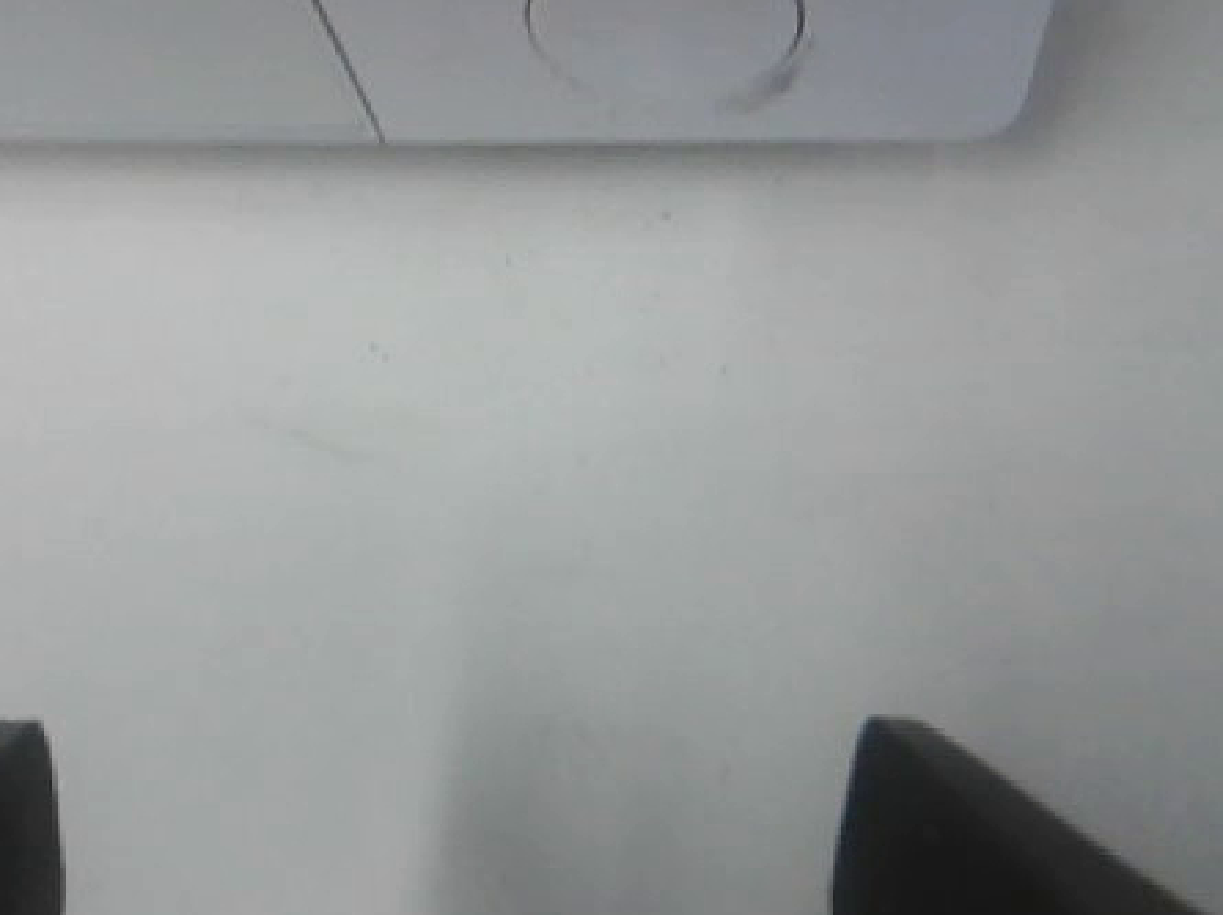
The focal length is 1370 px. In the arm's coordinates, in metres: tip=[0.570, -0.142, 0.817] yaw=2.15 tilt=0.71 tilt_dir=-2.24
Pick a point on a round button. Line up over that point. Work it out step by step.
Round button: pixel (649, 20)
Where the gripper would land: (571, 847)
Gap right in the picture ≈ 0.020 m
Gap up in the picture ≈ 0.098 m
Picture right, in the arm's axes = (cos(yaw), sin(yaw)) = (cos(2.15), sin(2.15)) = (-0.547, 0.837)
Picture up, in the arm's axes = (-sin(yaw), cos(yaw)) = (-0.837, -0.547)
Move = gap right × picture right + gap up × picture up = 0.020 × (-0.547, 0.837) + 0.098 × (-0.837, -0.547) = (-0.093, -0.037) m
New position = tip + move = (0.570, -0.142) + (-0.093, -0.037) = (0.477, -0.179) m
Distance to move = √((-0.093)² + (-0.037)²) = 0.100 m
Lined up before the move (within 0.02 m)? 0.100 ≥ 0.02, so no
